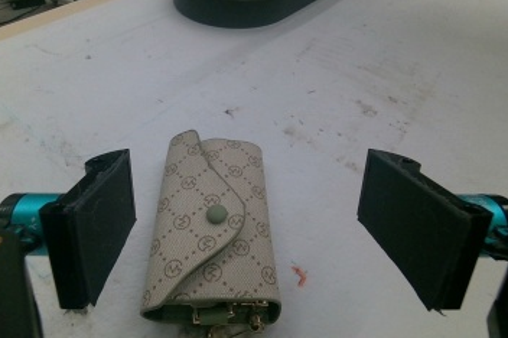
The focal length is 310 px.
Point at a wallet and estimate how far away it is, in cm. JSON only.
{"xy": [211, 288], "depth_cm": 13.7}
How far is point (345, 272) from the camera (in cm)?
17.0
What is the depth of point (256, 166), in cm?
19.4
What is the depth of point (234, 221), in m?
0.152
